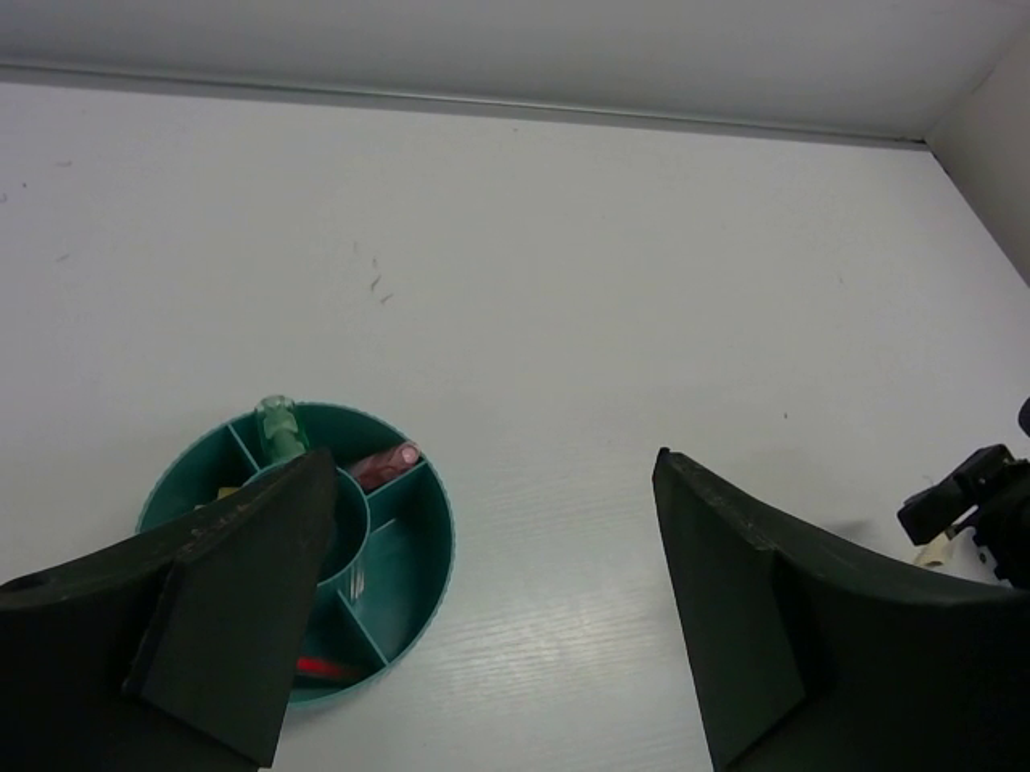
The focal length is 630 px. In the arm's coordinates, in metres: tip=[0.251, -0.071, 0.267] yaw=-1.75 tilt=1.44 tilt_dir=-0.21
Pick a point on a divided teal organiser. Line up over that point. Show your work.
Divided teal organiser: pixel (383, 574)
Spot straight below the gripper: (414, 630)
Offset right in the image ≈ -0.016 m
Offset up in the image ≈ 0.041 m
Image right, in the arm's axes = (cos(yaw), sin(yaw)) = (cos(-1.75), sin(-1.75)) = (-0.178, -0.984)
Image up, in the arm's axes = (-sin(yaw), cos(yaw)) = (0.984, -0.178)
Move = offset right × image right + offset up × image up = -0.016 × (-0.178, -0.984) + 0.041 × (0.984, -0.178) = (0.043, 0.008) m
Target = tip + move = (0.251, -0.071) + (0.043, 0.008) = (0.294, -0.063) m
Distance to move = √(0.043² + 0.008²) = 0.044 m
Lined up before moving (within 0.02 m)? 0.044 ≥ 0.02, so no
